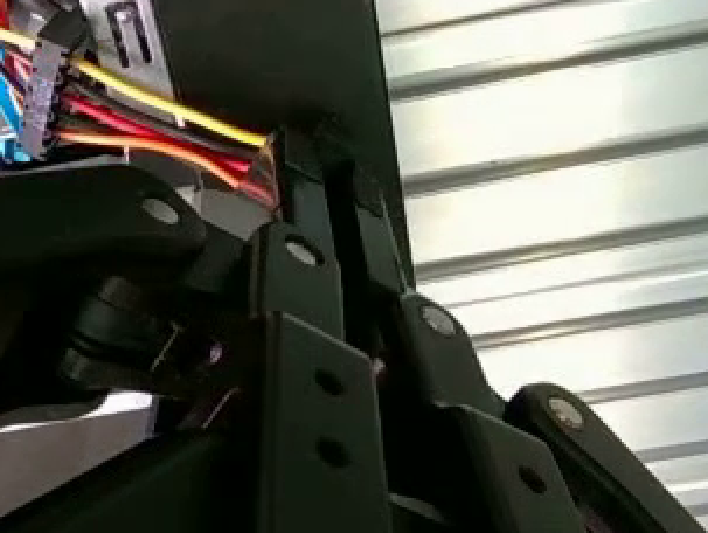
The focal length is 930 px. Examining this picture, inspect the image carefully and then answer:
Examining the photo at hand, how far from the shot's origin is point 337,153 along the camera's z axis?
0.156 meters

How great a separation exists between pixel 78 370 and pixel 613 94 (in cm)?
28.8

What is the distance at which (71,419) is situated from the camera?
0.357 ft

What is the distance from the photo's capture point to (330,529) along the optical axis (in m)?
0.076

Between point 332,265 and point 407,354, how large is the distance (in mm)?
15

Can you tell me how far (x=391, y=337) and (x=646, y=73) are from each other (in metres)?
0.261

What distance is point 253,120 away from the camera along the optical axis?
162mm

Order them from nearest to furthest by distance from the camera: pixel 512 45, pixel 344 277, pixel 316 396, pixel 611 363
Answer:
pixel 316 396
pixel 344 277
pixel 512 45
pixel 611 363

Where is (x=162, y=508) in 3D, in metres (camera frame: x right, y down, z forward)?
(-0.016, 0.021, 0.077)

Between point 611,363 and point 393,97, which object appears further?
point 611,363

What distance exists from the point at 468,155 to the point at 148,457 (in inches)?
11.47

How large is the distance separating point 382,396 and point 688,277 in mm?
308

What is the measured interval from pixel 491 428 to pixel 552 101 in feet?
0.879

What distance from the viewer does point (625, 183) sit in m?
0.374

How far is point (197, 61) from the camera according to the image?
155mm

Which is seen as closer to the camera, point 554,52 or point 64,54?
point 64,54

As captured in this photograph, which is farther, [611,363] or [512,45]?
[611,363]

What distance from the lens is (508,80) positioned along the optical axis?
0.348 meters

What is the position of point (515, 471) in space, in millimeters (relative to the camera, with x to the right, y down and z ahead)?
(17, 21, 99)

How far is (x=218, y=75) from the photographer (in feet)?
0.514

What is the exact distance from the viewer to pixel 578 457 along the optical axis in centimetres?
11.8

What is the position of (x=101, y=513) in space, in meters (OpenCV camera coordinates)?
(-0.020, 0.020, 0.073)

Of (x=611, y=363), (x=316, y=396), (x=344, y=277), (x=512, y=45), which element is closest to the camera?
(x=316, y=396)
